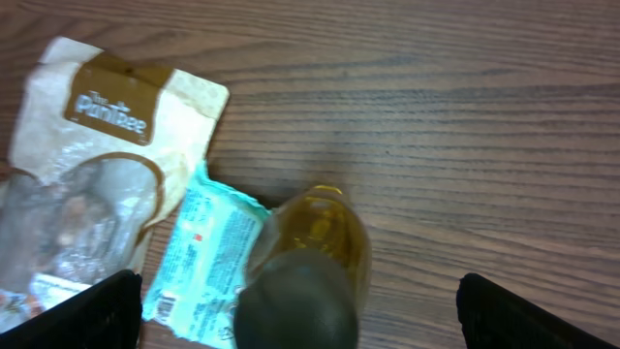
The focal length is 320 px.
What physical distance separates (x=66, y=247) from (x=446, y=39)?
0.31 metres

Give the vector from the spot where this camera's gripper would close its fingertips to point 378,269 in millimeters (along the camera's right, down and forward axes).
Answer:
(52, 36, 135)

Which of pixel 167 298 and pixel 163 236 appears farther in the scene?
pixel 163 236

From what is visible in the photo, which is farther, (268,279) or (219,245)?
(219,245)

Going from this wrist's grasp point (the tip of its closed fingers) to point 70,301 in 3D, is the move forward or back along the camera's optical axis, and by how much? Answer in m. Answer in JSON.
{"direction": "back", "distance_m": 0.022}

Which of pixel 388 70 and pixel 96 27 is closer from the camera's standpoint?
pixel 388 70

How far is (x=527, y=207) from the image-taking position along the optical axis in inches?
8.76

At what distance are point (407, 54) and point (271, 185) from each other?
0.462 ft

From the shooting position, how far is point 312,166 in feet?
0.78

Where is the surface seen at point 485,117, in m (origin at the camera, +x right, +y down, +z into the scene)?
(0.130, -0.040, 0.227)

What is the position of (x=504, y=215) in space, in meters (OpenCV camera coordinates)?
(0.141, 0.030, 0.224)

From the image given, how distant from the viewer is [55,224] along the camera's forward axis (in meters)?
0.22

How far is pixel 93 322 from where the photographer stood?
74 millimetres

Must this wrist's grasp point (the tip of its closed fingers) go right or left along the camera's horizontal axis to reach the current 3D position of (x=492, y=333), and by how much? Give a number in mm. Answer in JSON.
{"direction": "right", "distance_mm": 47}

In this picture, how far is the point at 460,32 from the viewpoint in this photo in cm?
23.0

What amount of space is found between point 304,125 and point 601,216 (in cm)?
21.9

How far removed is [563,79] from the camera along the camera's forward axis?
0.732 ft

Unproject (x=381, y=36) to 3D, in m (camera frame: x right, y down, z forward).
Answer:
(0.056, -0.103, 0.235)

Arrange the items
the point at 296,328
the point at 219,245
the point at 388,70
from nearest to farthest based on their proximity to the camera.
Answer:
the point at 296,328
the point at 219,245
the point at 388,70

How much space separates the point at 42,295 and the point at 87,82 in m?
0.15

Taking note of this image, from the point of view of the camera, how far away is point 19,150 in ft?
0.73

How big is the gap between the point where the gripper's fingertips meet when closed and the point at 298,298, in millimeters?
24

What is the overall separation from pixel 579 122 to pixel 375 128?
0.472ft

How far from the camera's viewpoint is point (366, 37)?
0.774 ft

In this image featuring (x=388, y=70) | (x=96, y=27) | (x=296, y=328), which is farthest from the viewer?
(x=96, y=27)

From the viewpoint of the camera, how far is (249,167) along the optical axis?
0.788 feet

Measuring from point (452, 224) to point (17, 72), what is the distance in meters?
0.37
